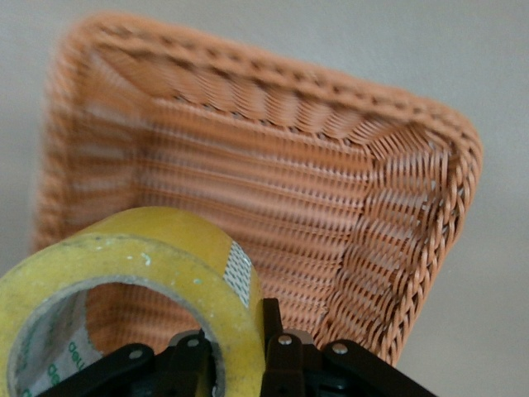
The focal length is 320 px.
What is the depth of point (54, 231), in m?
0.191
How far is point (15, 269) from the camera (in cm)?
10.4
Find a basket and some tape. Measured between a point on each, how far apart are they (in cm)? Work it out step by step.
Basket: pixel (340, 178), depth: about 23.1 cm
Tape: pixel (164, 250), depth: about 10.5 cm
Gap across the image: about 9.3 cm
Depth gap = 23.1 - 10.5 = 12.6 cm
Total distance = sqrt(gap across the image^2 + depth gap^2) = sqrt(9.3^2 + 12.6^2) = 15.7 cm
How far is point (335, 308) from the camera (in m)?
0.247
